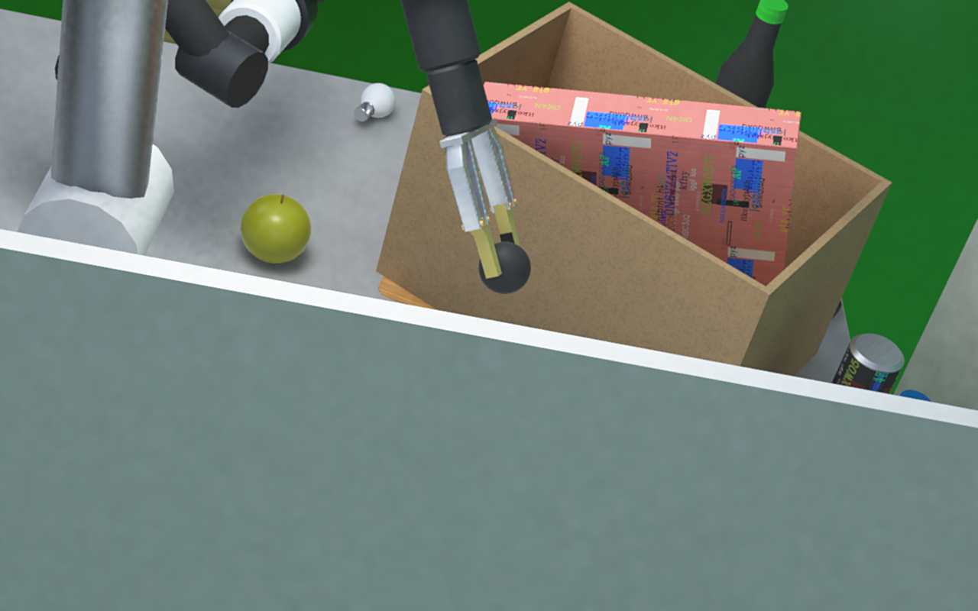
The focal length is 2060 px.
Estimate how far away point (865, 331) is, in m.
3.39
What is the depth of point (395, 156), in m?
2.21
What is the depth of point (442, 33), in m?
1.62
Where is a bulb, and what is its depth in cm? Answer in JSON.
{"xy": [375, 102], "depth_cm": 222.8}
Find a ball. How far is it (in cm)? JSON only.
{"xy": [510, 269], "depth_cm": 166.3}
